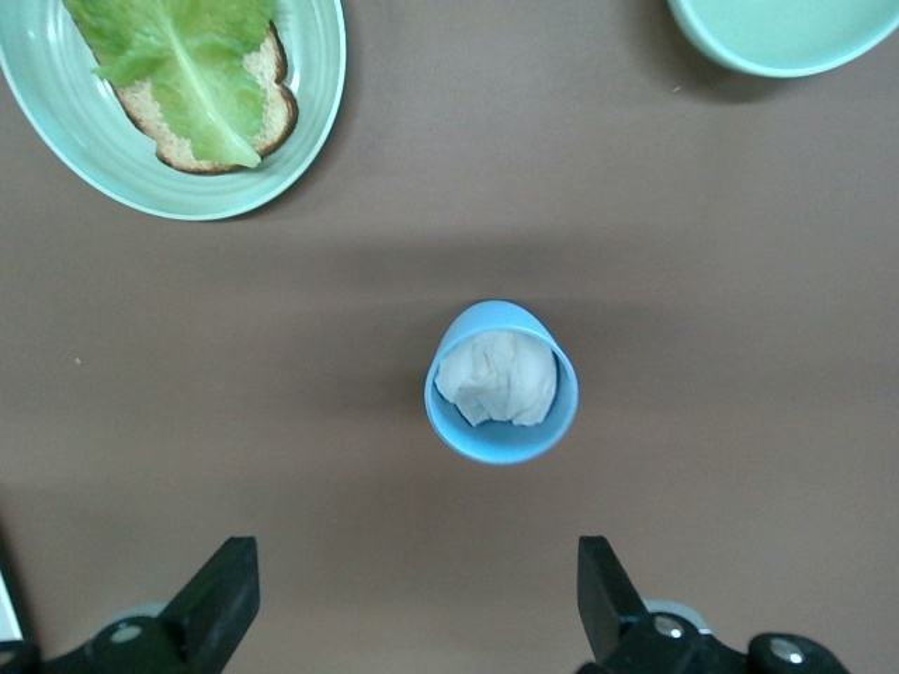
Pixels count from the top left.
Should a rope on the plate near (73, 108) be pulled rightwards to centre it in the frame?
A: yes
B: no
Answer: A
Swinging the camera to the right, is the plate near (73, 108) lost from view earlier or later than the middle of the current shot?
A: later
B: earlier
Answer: B
